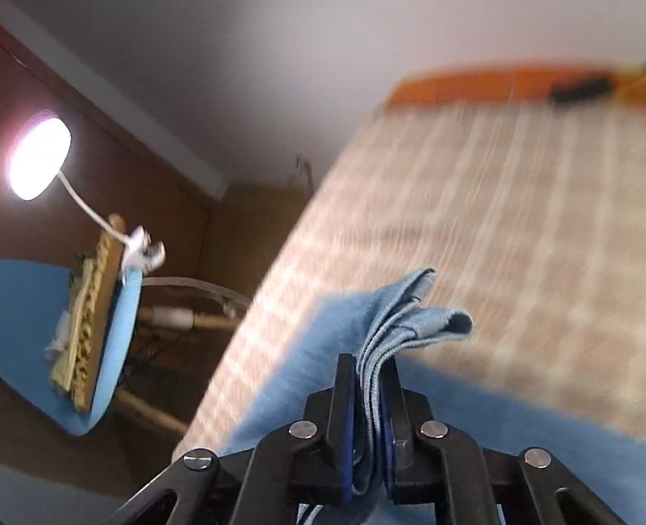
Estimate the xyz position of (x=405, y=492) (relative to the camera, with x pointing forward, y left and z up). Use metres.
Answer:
(0.059, -0.017, -0.050)

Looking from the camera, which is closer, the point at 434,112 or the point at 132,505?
the point at 132,505

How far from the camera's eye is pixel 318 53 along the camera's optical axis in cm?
47.4

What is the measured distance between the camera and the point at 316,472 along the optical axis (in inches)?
2.58

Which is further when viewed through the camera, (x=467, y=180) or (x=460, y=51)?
(x=460, y=51)

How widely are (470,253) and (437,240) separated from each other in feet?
0.101

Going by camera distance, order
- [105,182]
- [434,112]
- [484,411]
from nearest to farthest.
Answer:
[484,411] < [434,112] < [105,182]

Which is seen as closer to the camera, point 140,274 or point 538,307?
point 538,307

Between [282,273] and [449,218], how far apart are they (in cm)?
17.6

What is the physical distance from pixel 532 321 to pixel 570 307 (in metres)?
0.026

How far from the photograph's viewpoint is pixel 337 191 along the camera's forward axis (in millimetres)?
359

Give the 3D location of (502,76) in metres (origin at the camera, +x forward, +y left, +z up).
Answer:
(0.293, -0.192, 0.208)

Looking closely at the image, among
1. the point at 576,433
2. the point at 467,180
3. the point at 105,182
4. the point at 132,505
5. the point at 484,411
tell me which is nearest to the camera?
the point at 132,505

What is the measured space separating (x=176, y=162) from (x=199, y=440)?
48.91 inches

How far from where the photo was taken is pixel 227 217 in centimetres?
118.3

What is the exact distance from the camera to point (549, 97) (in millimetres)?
240

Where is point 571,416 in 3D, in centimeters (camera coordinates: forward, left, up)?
(13.2, -13.3, -8.4)

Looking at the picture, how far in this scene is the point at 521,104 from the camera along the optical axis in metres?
0.258

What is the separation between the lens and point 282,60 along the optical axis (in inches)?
20.63

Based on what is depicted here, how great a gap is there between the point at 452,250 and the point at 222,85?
0.691 meters

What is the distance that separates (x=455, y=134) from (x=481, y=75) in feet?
0.362

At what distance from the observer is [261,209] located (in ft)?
3.407

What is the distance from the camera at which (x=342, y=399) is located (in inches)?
3.44
